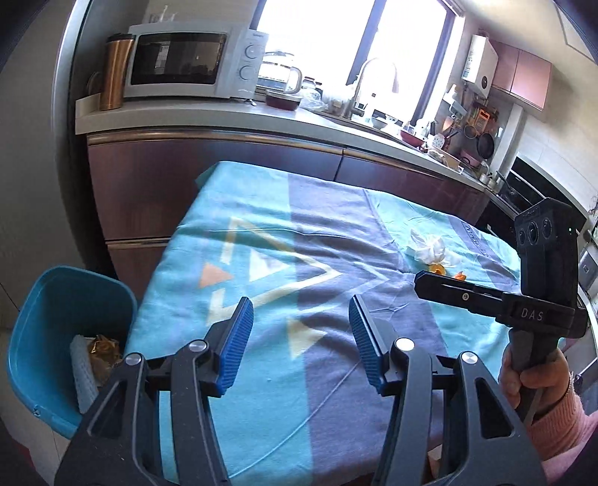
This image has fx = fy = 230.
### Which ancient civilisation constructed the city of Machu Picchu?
Machu Picchu was constructed by the Inca civilisation.

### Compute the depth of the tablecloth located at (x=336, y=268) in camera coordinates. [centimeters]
25.8 centimetres.

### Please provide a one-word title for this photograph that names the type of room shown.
Kitchen

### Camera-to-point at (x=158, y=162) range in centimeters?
45.6 centimetres.

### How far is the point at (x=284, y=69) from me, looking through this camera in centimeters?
77.4 centimetres.

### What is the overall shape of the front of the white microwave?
A rectangle

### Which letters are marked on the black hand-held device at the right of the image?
The letters "DAS" are marked on the device.

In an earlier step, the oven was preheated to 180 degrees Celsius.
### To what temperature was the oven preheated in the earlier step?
The oven was preheated to 180 degrees Celsius.

